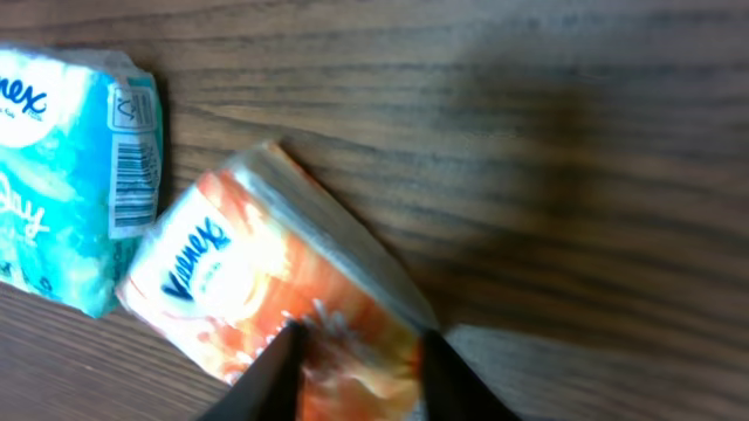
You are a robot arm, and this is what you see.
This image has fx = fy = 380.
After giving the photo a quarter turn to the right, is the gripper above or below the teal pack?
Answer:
below
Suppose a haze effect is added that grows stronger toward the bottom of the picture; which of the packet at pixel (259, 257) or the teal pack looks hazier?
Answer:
the packet
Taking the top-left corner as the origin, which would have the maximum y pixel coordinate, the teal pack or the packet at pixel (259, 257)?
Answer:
the packet
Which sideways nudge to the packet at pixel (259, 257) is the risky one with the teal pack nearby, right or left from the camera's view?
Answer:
left
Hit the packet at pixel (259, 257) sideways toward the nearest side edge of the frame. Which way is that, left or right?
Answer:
left
